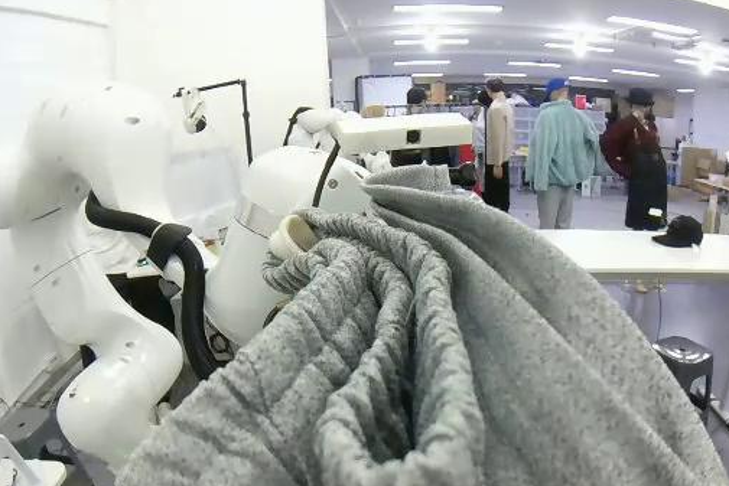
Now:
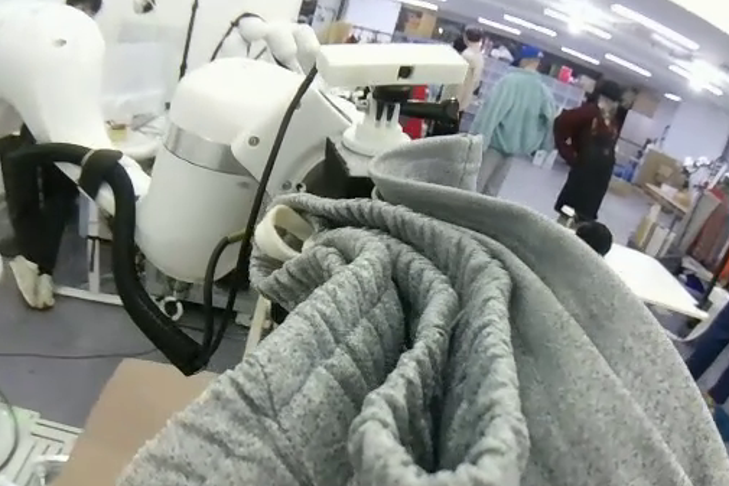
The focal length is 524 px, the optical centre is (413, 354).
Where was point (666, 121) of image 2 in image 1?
[687, 116]
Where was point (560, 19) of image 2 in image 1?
[563, 48]
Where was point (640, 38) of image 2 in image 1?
[640, 41]
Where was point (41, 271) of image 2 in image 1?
hidden
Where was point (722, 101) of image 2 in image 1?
out of view
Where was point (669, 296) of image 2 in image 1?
out of view
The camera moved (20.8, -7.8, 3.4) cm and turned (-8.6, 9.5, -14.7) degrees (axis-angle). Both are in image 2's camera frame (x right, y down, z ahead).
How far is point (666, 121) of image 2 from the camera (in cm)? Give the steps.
In image 1: (687, 116)
Lens distortion: too large to triangulate
Depth ≈ 543.4 cm
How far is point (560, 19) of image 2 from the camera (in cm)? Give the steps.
In image 1: (563, 48)
Lens distortion: too large to triangulate
Depth ≈ 498.3 cm
